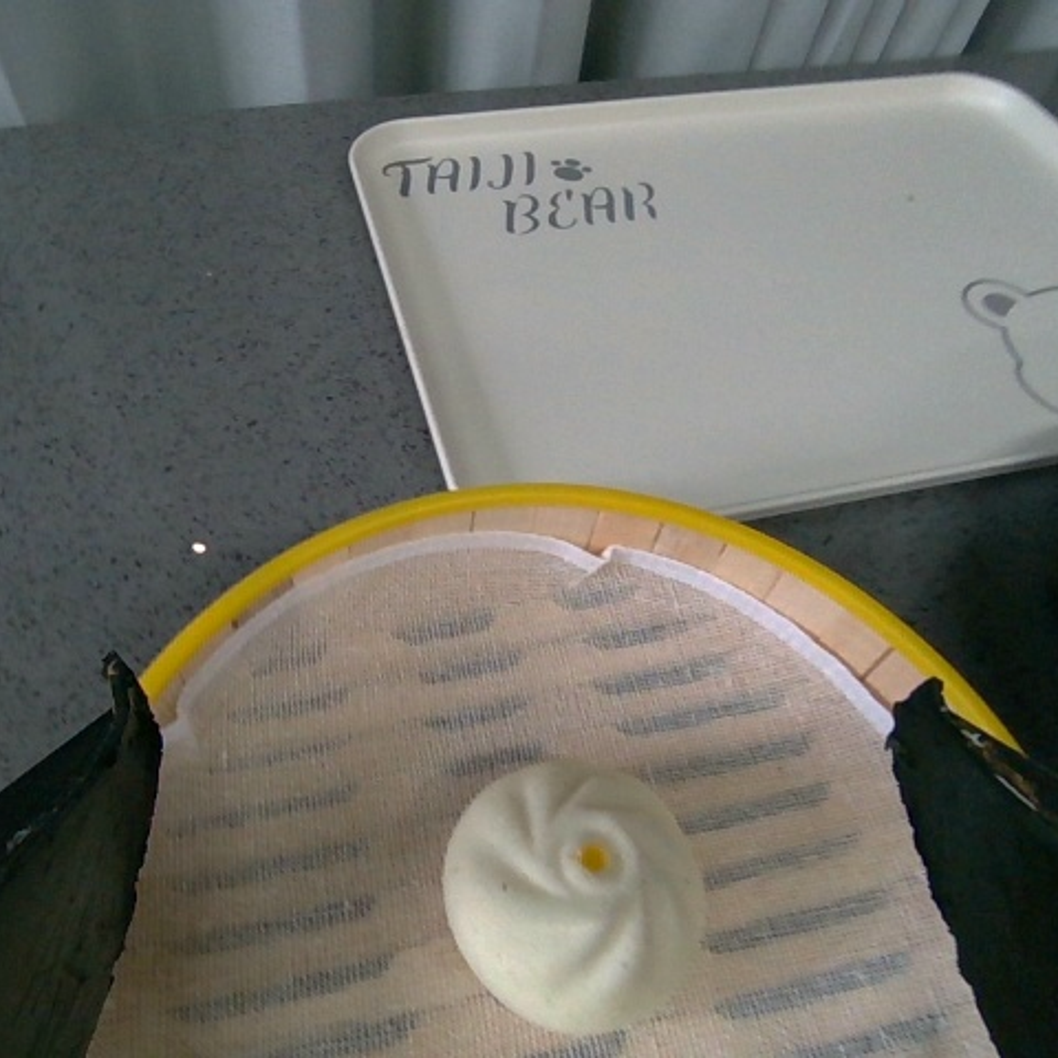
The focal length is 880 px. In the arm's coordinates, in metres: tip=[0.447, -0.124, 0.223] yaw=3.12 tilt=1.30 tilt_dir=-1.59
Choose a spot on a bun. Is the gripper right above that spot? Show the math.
Bun: pixel (574, 893)
Going straight down, the gripper lands at: (456, 1035)
Gap right in the image: about 0.022 m
Gap up in the image: about 0.016 m
Image right, in the arm's axes = (cos(yaw), sin(yaw)) = (cos(3.12), sin(3.12)) = (-1.000, 0.022)
Image up, in the arm's axes = (-sin(yaw), cos(yaw)) = (-0.022, -1.000)
Move = gap right * image right + gap up * image up = 0.022 * (-1.000, 0.022) + 0.016 * (-0.022, -1.000) = (-0.022, -0.016) m
Target = tip + move = (0.447, -0.124) + (-0.022, -0.016) = (0.425, -0.140) m
Distance to move = sqrt((-0.022)^2 + (-0.016)^2) = 0.027 m
Lined up (within 0.02 m)? 0.027 >= 0.02, so no
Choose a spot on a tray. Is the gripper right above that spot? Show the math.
Tray: pixel (728, 289)
Going straight down, the gripper lands at: (456, 1035)
Gap right in the image: about 0.123 m
Gap up in the image: about 0.303 m
Image right, in the arm's axes = (cos(yaw), sin(yaw)) = (cos(3.12), sin(3.12)) = (-1.000, 0.022)
Image up, in the arm's axes = (-sin(yaw), cos(yaw)) = (-0.022, -1.000)
Move = gap right * image right + gap up * image up = 0.123 * (-1.000, 0.022) + 0.303 * (-0.022, -1.000) = (-0.130, -0.300) m
Target = tip + move = (0.447, -0.124) + (-0.130, -0.300) = (0.317, -0.424) m
Distance to move = sqrt((-0.130)^2 + (-0.300)^2) = 0.327 m
Lined up (within 0.02 m)? 0.327 >= 0.02, so no
